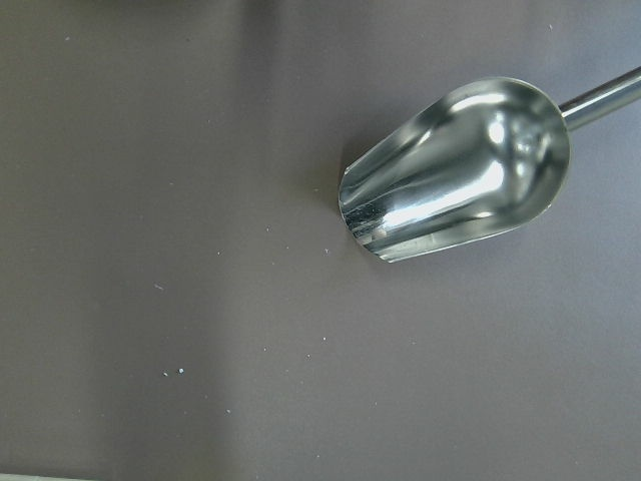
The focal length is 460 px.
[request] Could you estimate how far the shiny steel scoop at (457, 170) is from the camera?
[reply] 11.9 inches
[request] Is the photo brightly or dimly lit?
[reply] Fairly dimly lit
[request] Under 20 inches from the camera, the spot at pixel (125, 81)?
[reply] Yes
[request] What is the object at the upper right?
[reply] A shiny metal scoop
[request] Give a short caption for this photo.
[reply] Metal scoop on a plain grey-brown surface
